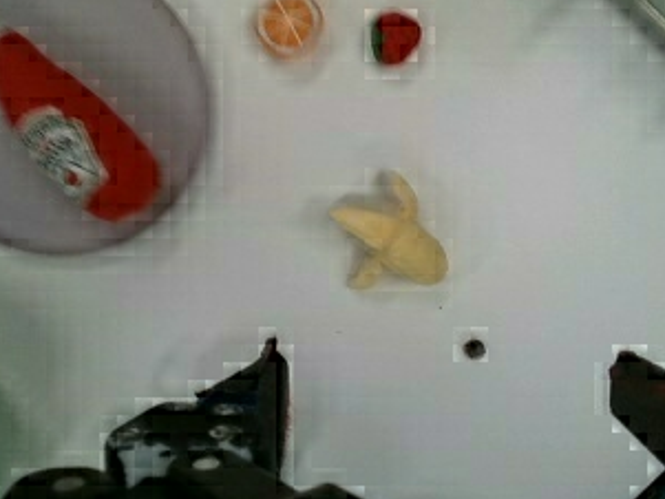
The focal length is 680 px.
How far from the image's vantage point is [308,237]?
1.511ft

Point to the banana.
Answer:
(392, 235)

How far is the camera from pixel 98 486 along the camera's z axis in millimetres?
93

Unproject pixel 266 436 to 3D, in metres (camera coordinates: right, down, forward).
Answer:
(-0.011, 0.032, 0.115)

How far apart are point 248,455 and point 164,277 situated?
0.362 meters

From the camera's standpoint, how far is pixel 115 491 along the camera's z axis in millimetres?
95

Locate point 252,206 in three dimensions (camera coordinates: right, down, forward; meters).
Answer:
(-0.054, -0.029, 0.459)

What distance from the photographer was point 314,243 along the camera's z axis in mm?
461

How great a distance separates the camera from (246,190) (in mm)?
459

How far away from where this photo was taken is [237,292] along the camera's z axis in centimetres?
45.8

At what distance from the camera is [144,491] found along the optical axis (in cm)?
10.0

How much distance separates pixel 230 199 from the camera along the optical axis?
45.8cm
